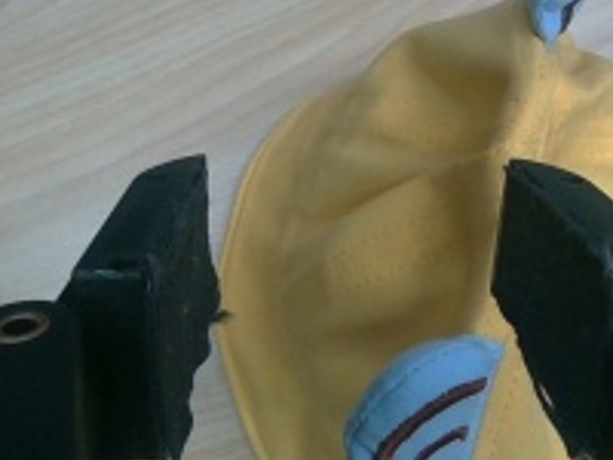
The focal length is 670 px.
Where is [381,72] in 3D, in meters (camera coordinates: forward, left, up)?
(0.230, -0.026, 0.055)

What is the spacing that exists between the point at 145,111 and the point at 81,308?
0.252 meters

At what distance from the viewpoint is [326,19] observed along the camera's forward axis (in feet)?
1.057

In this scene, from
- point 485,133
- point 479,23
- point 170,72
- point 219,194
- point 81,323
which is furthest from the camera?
point 170,72

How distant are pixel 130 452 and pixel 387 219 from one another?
125mm

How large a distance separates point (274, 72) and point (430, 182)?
0.499 feet

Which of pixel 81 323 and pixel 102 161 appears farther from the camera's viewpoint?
pixel 102 161

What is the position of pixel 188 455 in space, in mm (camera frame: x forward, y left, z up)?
(264, 46, -88)

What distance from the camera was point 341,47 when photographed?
1.040 feet

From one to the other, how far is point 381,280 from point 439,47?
0.254ft

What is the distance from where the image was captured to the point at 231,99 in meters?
0.312

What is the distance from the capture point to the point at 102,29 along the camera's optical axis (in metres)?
0.327

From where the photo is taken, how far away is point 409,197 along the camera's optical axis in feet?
0.622

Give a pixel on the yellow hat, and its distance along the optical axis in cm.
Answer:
[442, 268], 18.0 cm

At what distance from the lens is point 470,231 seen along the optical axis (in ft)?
0.564

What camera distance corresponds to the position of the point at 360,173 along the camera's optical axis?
0.706 feet

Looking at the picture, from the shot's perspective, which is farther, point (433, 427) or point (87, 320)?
point (433, 427)

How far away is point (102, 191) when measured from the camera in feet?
0.985
